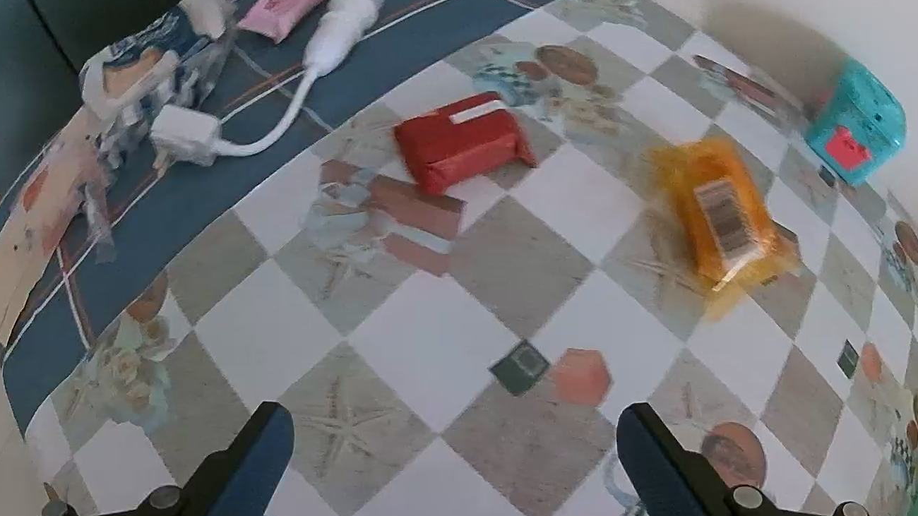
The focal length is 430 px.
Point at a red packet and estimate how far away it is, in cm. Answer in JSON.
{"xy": [463, 141], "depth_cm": 22.8}
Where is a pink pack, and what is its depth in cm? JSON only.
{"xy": [292, 2], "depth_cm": 29.4}
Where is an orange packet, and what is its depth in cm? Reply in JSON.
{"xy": [723, 214], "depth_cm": 19.8}
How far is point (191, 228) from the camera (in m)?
0.23
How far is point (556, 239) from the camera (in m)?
0.23
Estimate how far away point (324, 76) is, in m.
0.29
